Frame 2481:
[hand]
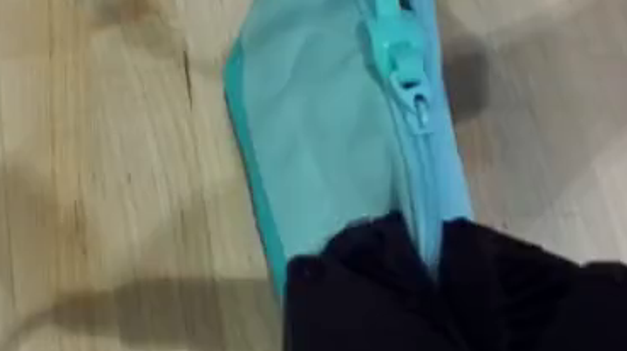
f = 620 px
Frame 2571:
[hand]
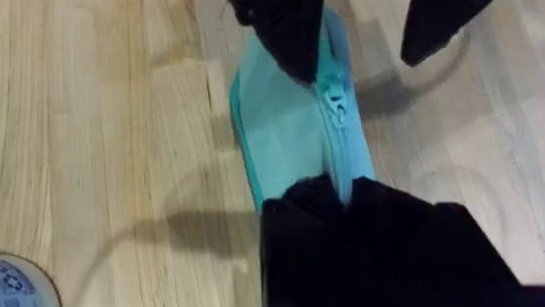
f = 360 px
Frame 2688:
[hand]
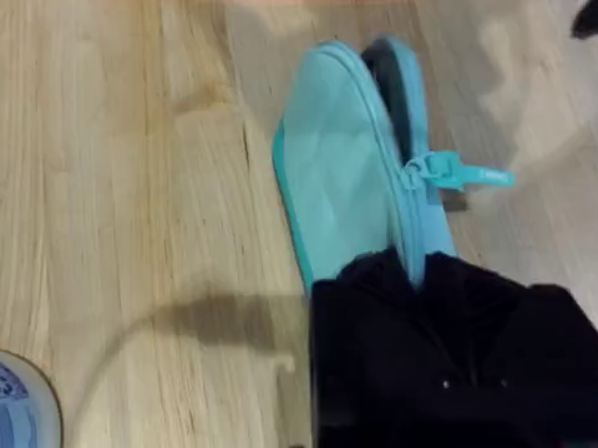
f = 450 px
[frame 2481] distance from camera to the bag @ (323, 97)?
Approx. 0.205 m.
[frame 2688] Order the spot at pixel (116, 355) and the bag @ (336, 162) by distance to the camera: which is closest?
The bag @ (336, 162).
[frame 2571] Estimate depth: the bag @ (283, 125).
Approx. 0.211 m.
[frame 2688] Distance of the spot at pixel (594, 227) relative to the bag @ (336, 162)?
Approx. 0.185 m.
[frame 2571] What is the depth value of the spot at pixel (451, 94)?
Approx. 0.306 m.
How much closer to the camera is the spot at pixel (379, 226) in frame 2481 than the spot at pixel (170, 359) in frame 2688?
0.090 m.
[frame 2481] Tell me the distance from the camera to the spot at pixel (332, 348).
Approx. 0.135 m.
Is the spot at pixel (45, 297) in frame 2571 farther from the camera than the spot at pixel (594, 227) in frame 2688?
No.
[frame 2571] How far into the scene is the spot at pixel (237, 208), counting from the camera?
Approx. 0.279 m.
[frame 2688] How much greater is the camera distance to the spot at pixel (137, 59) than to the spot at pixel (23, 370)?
Approx. 0.065 m.
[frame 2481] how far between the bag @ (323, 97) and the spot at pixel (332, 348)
Approx. 0.094 m.
